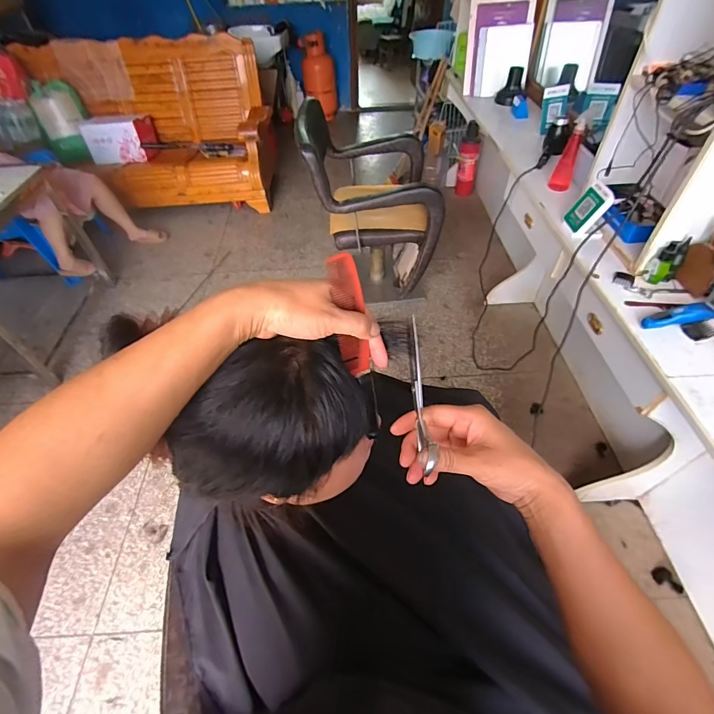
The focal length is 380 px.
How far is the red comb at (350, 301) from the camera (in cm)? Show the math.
Edges: (340, 252), (360, 376)
True size ≈ 10.5 cm
Apparent size = √((360 - 340)² + (376 - 252)²) = 126 px
Distance from the camera = focal length · true size / apparent size = 380 · 10.5 / 126 = 31.7 cm
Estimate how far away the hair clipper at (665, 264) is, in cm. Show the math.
Edges: (690, 237), (647, 282)
True size ≈ 16.0 cm
Apparent size = √((690 - 647)² + (282 - 237)²) = 62 px
Distance from the camera = focal length · true size / apparent size = 380 · 16.0 / 62 = 98.1 cm
